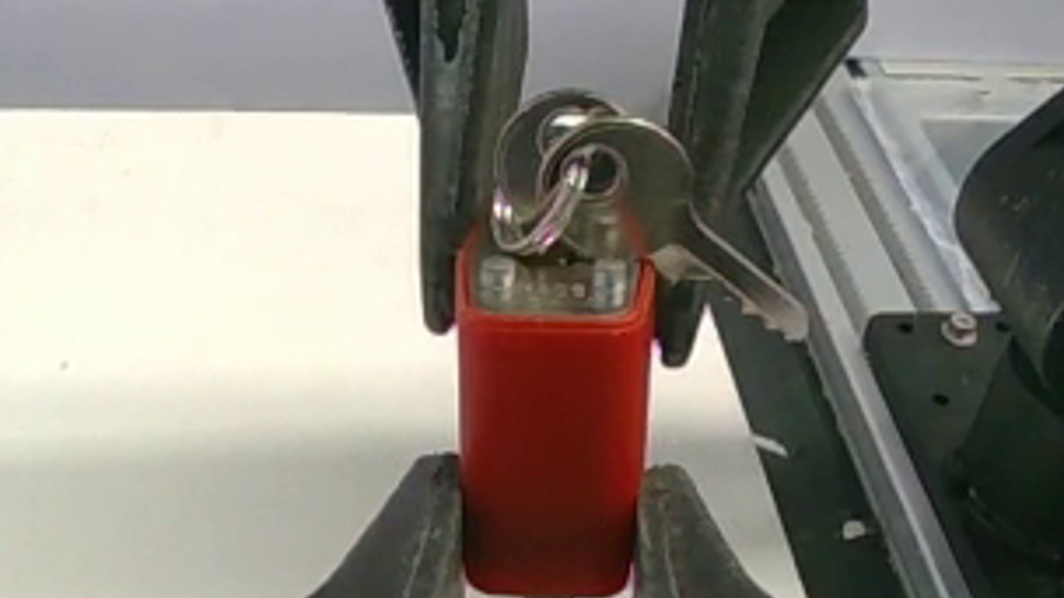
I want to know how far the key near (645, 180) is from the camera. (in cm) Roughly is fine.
13 centimetres
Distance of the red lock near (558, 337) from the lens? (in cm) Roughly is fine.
12 centimetres
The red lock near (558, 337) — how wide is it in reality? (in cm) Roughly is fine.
2 centimetres
